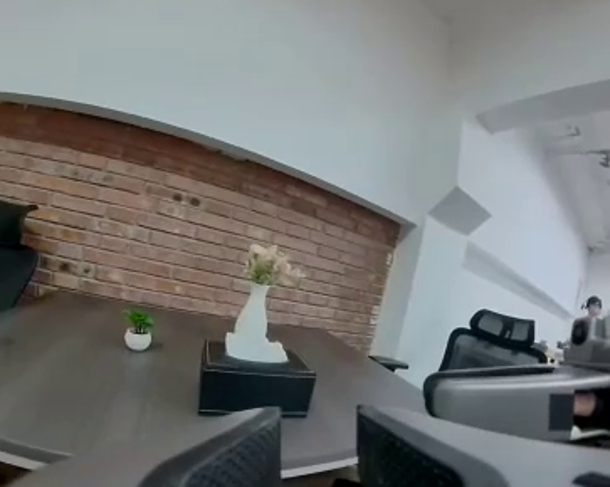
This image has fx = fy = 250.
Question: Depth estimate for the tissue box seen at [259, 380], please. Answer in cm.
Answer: 38.9 cm

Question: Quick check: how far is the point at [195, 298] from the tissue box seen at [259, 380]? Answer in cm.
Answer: 70.2 cm

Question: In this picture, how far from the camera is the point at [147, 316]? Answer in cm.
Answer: 54.5 cm

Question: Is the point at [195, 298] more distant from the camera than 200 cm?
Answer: No

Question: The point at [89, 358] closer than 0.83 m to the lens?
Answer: Yes

